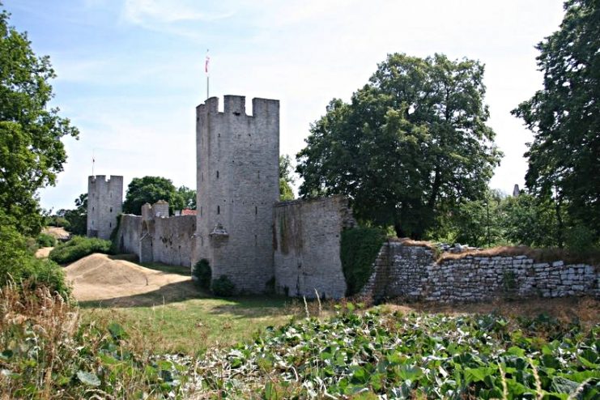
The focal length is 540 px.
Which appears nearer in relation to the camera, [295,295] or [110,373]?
[110,373]

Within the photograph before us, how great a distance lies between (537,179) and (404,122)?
19.1ft

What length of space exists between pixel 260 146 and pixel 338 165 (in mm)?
4523

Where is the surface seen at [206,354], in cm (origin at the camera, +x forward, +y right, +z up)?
(703, -122, -202)

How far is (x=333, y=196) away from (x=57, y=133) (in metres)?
12.0

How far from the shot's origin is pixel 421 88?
22.9 meters

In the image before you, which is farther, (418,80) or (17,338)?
(418,80)

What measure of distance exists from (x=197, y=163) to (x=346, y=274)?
35.3 feet

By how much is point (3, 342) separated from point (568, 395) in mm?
5532

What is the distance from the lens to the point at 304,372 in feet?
20.6

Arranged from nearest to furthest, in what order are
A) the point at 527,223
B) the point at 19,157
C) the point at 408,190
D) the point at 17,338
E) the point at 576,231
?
the point at 17,338, the point at 576,231, the point at 19,157, the point at 408,190, the point at 527,223

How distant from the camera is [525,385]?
4.99m

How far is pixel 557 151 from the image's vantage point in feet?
46.4

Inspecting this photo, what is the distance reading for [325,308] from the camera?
50.8ft

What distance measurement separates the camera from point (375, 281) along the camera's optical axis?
17312 millimetres

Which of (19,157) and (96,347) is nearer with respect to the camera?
(96,347)

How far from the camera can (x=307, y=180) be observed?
83.3 feet

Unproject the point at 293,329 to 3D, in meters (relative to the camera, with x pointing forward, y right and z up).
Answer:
(9.08, -0.11, -2.18)

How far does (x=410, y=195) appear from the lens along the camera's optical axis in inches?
815

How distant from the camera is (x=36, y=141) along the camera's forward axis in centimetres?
2105

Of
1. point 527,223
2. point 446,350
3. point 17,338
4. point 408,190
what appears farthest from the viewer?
point 527,223

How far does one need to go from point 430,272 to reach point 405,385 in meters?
11.0

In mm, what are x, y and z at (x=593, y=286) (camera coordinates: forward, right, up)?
(12133, 6612, -1945)
